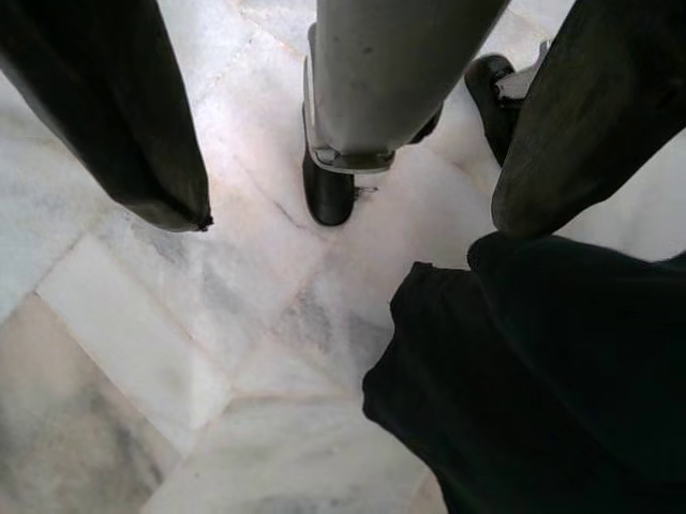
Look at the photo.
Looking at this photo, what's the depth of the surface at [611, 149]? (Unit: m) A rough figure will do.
It's roughly 0.07 m from the lens.
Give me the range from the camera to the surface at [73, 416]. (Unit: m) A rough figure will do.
That's 0.56 m.
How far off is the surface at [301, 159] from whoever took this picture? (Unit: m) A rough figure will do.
It's roughly 0.58 m from the lens.
